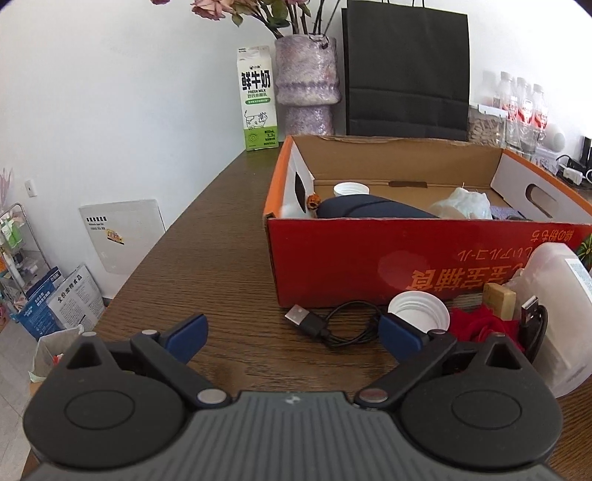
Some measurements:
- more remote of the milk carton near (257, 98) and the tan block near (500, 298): the milk carton
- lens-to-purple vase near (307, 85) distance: 46 cm
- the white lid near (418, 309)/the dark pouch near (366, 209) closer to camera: the white lid
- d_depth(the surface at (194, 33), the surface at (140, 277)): 27 cm
